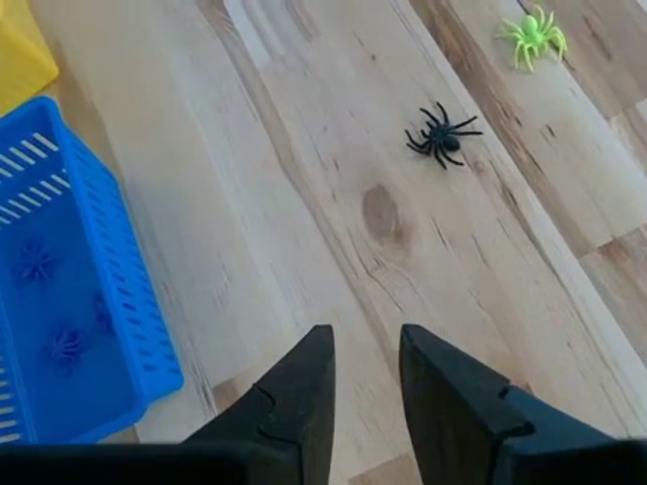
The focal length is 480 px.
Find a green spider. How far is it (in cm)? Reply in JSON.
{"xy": [532, 35], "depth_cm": 22.8}
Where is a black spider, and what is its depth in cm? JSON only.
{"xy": [441, 136], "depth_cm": 22.8}
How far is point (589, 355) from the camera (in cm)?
19.7
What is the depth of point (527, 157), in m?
0.22
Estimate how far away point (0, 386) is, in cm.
24.1
